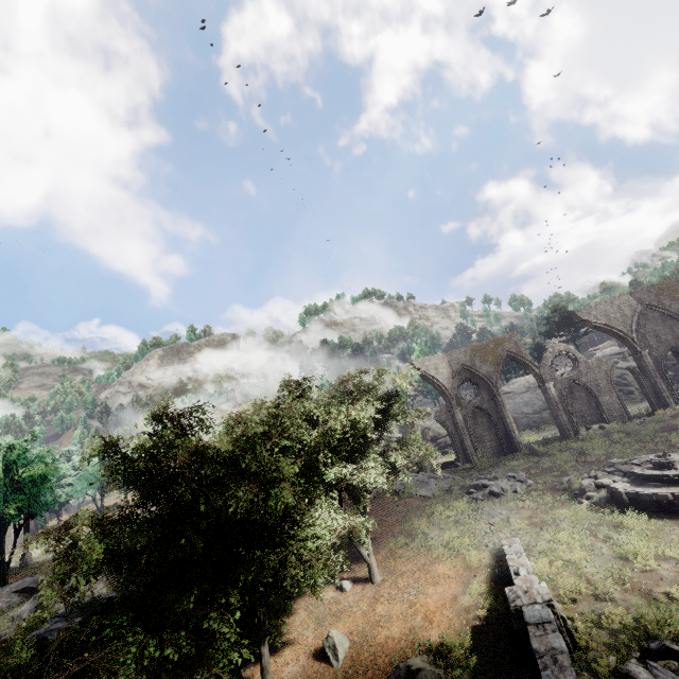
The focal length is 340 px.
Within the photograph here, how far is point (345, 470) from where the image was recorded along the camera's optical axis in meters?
14.6

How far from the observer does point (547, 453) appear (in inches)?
1007

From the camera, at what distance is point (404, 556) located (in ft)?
56.2

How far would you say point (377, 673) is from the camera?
1115cm

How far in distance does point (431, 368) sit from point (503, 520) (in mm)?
14815

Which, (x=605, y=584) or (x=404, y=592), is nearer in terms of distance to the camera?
(x=605, y=584)

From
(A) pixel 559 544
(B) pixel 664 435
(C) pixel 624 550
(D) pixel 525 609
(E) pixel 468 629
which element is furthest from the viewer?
(B) pixel 664 435

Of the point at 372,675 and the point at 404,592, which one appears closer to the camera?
the point at 372,675

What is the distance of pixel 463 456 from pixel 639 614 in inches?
726

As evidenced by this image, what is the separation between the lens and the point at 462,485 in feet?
79.8

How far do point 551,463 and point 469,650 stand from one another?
16.7m

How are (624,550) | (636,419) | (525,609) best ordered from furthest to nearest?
(636,419), (624,550), (525,609)

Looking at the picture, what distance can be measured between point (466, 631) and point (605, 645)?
4015mm

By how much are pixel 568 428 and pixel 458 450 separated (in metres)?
8.86

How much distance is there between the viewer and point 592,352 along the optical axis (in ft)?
252

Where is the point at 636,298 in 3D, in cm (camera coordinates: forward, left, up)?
(2908, -2540, 350)

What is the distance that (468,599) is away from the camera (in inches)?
520

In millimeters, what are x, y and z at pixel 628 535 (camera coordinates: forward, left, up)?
(14203, -12095, -8189)

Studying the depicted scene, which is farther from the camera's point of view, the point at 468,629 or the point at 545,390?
the point at 545,390

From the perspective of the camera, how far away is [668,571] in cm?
1184

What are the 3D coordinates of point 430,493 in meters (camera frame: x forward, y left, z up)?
(24.08, -6.43, -10.95)

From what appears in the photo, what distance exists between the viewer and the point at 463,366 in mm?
30828

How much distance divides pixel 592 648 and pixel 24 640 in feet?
48.3
